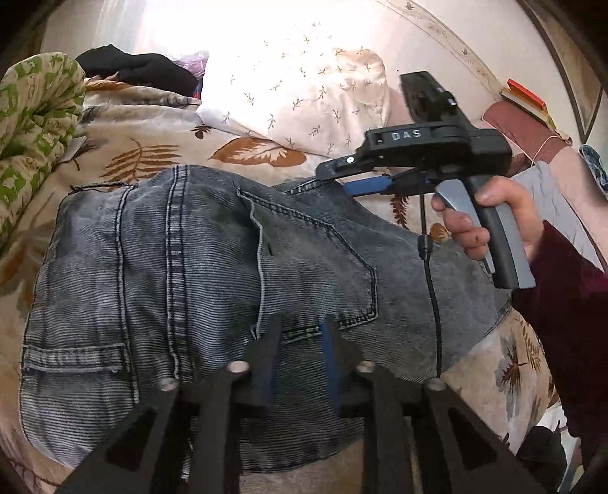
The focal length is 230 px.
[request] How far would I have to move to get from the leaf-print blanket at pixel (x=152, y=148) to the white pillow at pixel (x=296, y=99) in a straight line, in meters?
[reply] 0.234
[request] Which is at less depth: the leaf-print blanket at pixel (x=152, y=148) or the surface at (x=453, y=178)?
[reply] surface at (x=453, y=178)
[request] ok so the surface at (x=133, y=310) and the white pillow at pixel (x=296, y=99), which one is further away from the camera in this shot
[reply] white pillow at pixel (x=296, y=99)
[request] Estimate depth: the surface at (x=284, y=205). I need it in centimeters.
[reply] 18.3
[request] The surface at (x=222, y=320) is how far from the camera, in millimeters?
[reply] 107
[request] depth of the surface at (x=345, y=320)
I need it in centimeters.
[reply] 15.1
